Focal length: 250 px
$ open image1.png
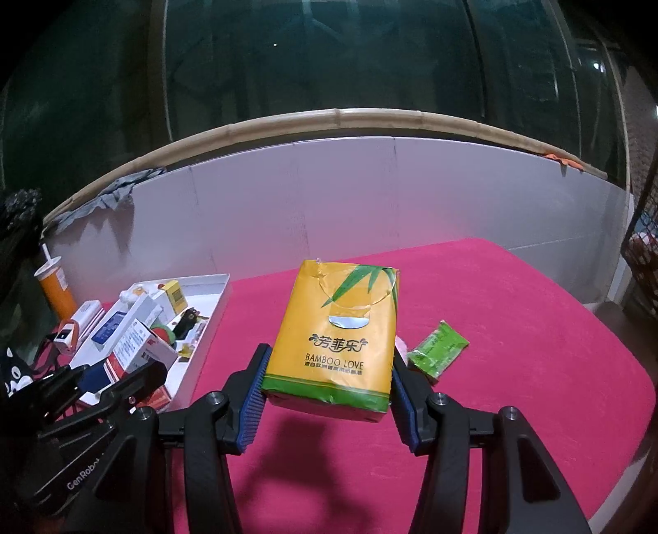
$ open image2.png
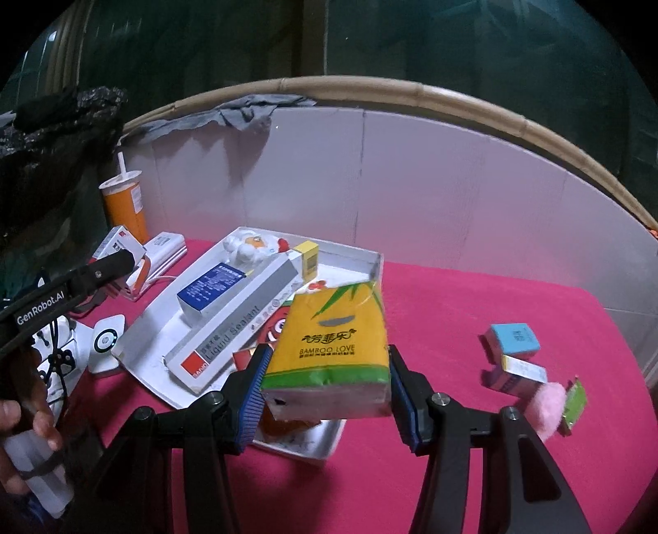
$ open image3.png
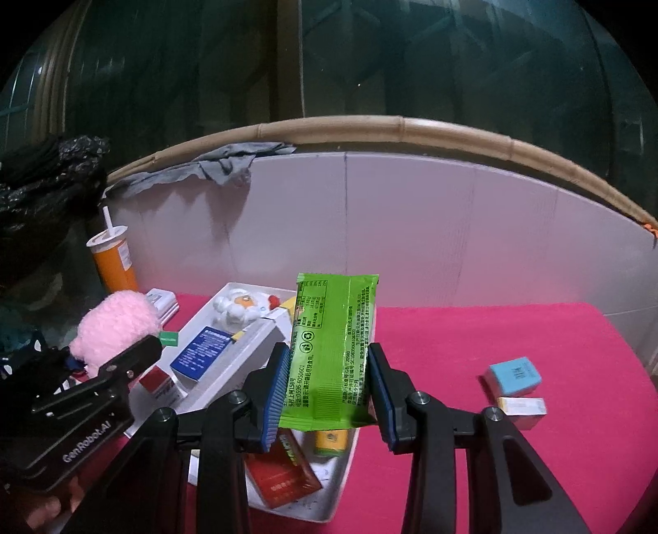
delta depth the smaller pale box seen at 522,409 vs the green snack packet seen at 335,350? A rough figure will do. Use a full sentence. The camera's distance to the smaller pale box seen at 522,409 is greater than its distance to the green snack packet seen at 335,350 by 7 centimetres.
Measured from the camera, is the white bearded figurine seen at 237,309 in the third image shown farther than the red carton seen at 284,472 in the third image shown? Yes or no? Yes
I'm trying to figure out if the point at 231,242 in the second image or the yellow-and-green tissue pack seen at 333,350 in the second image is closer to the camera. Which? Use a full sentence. Weighing the point at 231,242 in the second image against the yellow-and-green tissue pack seen at 333,350 in the second image for camera distance, the nearer is the yellow-and-green tissue pack seen at 333,350 in the second image.
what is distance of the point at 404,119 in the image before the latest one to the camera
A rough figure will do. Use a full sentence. The distance between the lens and the point at 404,119 in the image before the latest one is 30 centimetres.
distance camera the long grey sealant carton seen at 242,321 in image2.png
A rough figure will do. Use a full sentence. The long grey sealant carton seen at 242,321 in image2.png has a depth from the camera of 24 centimetres.
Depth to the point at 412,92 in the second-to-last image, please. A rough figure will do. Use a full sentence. Judging by eye, the point at 412,92 in the second-to-last image is 29 centimetres from the camera.
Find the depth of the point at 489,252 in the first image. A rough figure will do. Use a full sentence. The camera sees the point at 489,252 in the first image at a depth of 49 centimetres.
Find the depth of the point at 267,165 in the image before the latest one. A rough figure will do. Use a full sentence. The photo places the point at 267,165 in the image before the latest one at a depth of 37 centimetres.
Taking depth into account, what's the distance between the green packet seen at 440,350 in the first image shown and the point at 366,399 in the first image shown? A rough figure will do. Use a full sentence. The actual distance between the green packet seen at 440,350 in the first image shown and the point at 366,399 in the first image shown is close to 22 centimetres.
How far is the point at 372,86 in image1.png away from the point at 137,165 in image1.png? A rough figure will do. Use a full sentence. Taking depth into account, the point at 372,86 in image1.png and the point at 137,165 in image1.png are 61 centimetres apart.
